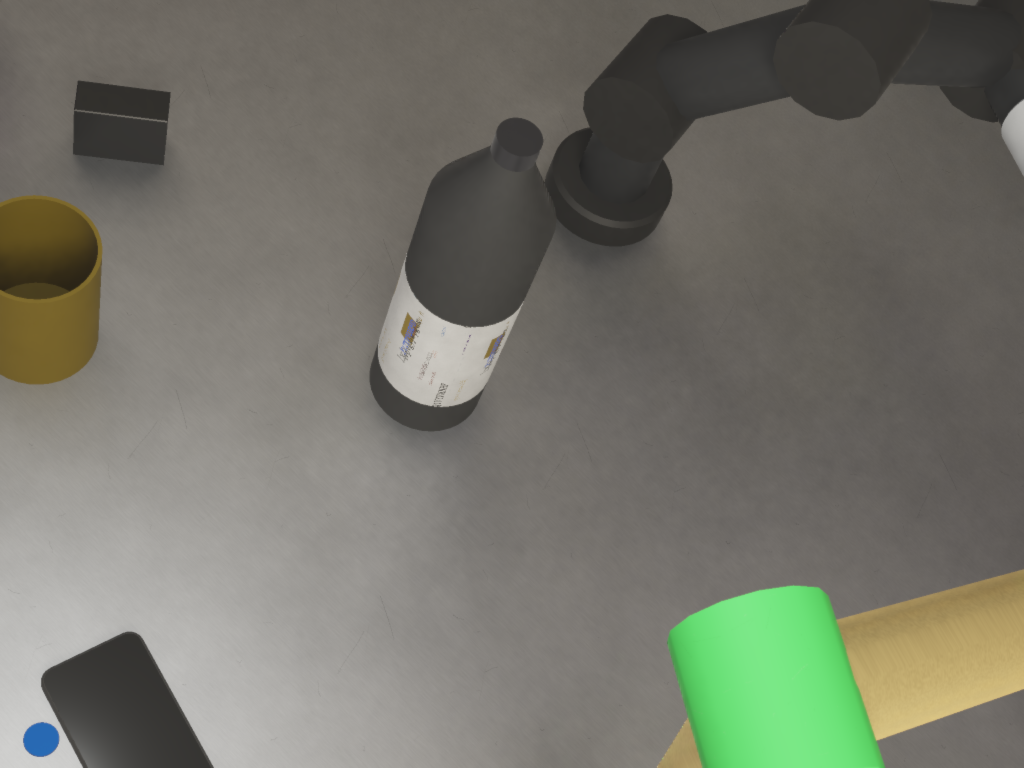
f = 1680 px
Q: closest to cam between the bottle @ [464, 280] and the box @ [120, 122]? Tell me briefly.
A: The nearer one is the bottle.
Q: Which sits closer to the camera, the spot at [824, 110] or the spot at [841, 714], in this frame? Tell me briefly.
A: the spot at [841, 714]
Q: is the spot at [836, 151] behind the coin @ [41, 739] depth-wise
A: yes
Q: distance camera the spot at [80, 733]
Tell me briefly.
A: Around 1.10 meters.
